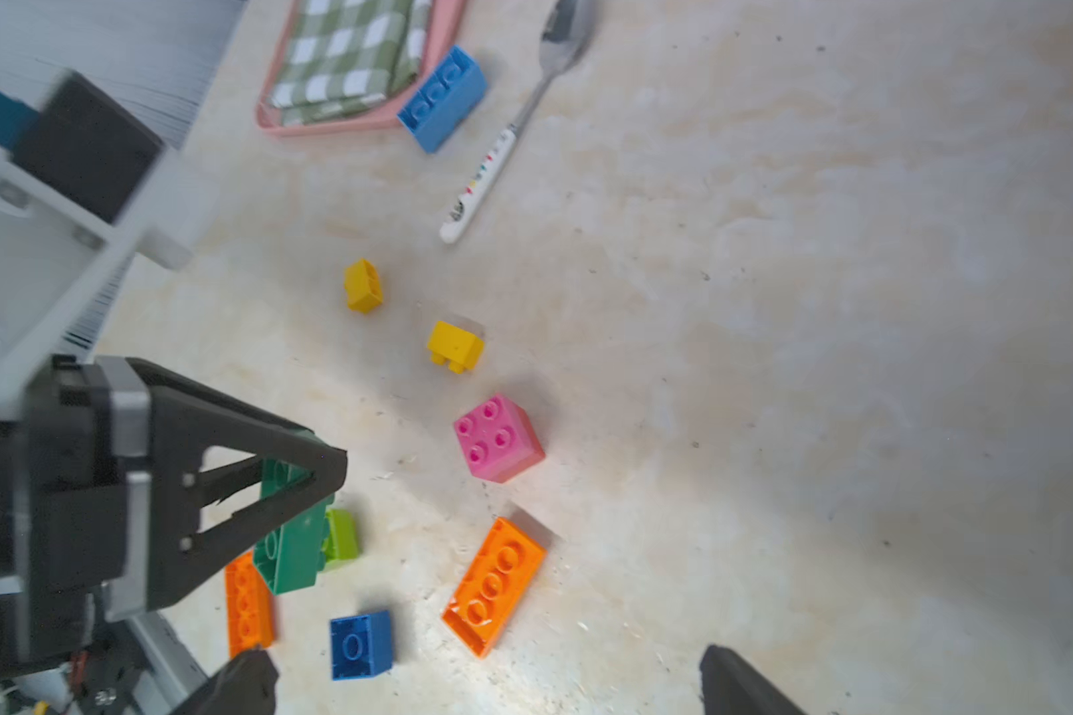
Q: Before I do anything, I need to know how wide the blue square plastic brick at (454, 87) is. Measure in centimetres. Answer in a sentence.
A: The width of the blue square plastic brick at (454, 87) is 3.8 cm.
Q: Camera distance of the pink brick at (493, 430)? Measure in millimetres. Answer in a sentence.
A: In this image, the depth of the pink brick at (493, 430) is roughly 232 mm.
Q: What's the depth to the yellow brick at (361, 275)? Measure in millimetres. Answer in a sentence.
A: From the viewpoint of this photo, the yellow brick at (361, 275) is 327 mm away.
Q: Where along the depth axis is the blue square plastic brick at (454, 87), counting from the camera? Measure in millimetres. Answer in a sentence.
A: From the viewpoint of this photo, the blue square plastic brick at (454, 87) is 315 mm away.
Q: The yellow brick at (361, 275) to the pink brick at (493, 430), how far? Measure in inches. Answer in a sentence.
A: A straight line from the yellow brick at (361, 275) to the pink brick at (493, 430) would be 6.6 in long.
